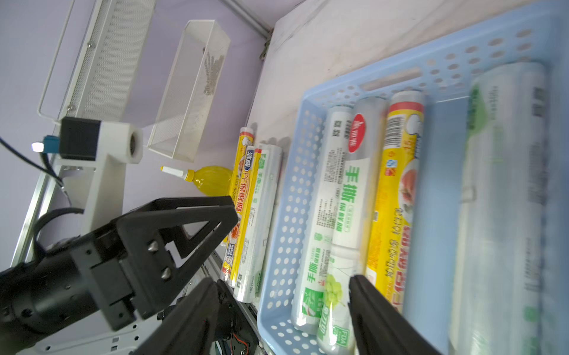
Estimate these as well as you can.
(1) The distance from the gripper fingertips to the light-blue basket at (437, 68) is what? Reply in plain English.
Solution: The light-blue basket at (437, 68) is located 0.248 m from the end effector's fingertips.
